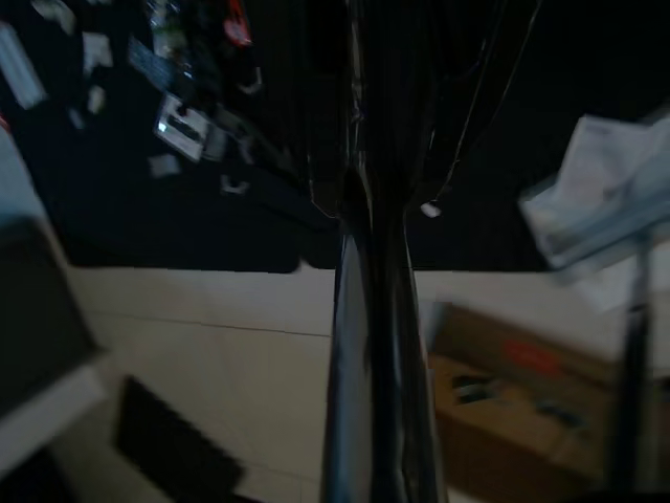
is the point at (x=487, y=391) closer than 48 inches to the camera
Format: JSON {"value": true}
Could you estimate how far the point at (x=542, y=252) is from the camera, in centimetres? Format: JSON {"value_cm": 64.4}
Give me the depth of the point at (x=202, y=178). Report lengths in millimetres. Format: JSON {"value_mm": 848}
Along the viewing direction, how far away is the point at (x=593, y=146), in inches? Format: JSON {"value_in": 22.1}
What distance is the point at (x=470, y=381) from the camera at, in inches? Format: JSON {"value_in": 30.2}
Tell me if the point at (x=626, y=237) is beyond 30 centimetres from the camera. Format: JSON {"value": true}
